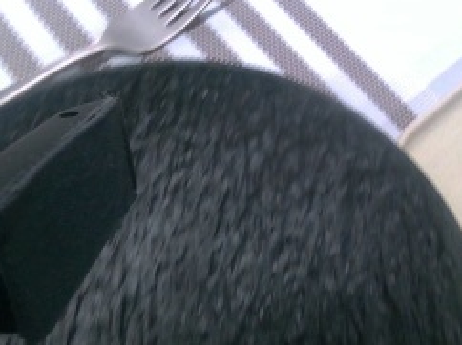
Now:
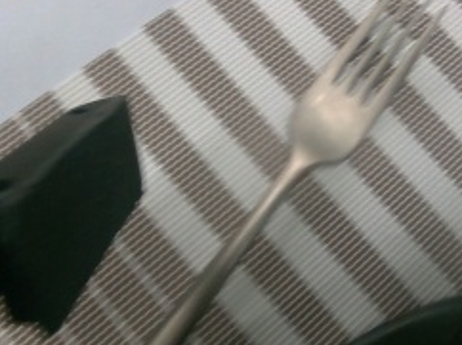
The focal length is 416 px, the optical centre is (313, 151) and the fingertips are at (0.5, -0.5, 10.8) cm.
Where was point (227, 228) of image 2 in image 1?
[20, 73]
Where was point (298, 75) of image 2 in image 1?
[114, 3]
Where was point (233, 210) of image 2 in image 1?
[29, 63]
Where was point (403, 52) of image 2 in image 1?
[204, 3]
